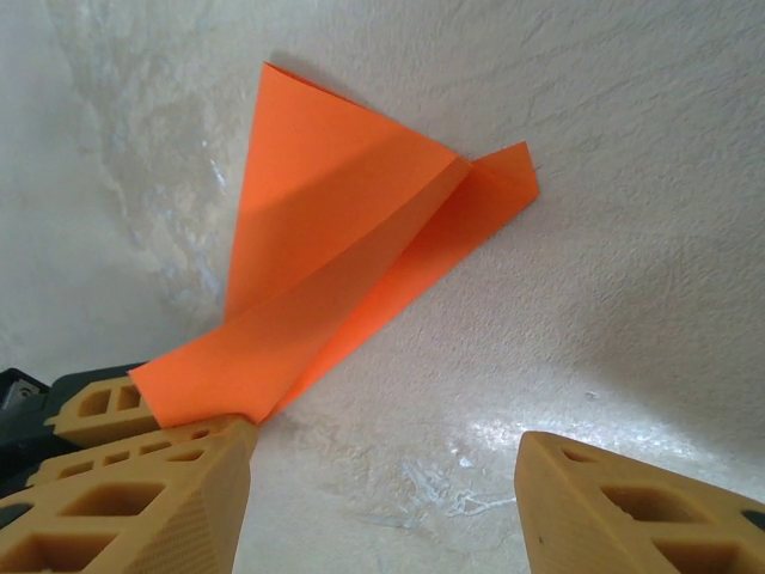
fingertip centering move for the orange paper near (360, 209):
left by 7 mm / up by 33 mm
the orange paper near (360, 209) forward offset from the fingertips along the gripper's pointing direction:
55 mm
